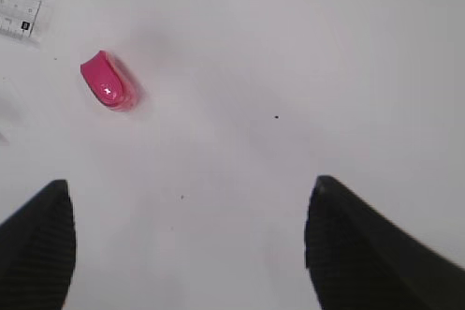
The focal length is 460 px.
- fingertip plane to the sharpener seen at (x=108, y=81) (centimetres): 15.3
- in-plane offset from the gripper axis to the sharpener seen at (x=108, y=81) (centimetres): 4.4 to the left, 3.2 down
